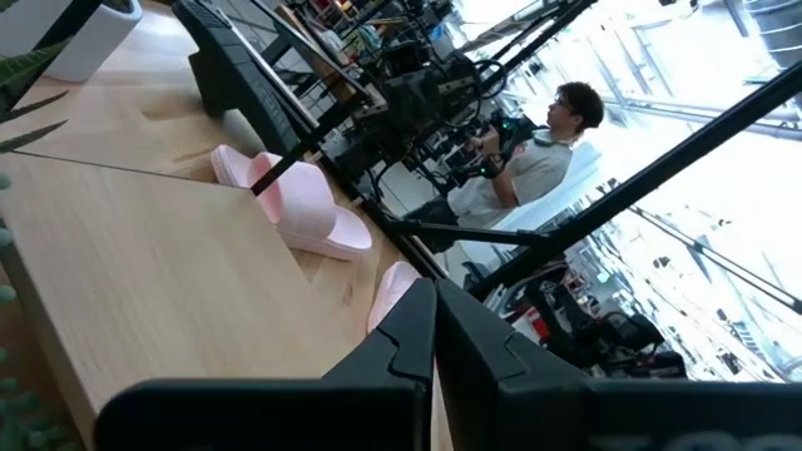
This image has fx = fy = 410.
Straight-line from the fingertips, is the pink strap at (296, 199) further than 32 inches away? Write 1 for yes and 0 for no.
0
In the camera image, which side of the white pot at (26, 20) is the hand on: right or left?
right
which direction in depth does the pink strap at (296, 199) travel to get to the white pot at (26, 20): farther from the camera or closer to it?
closer
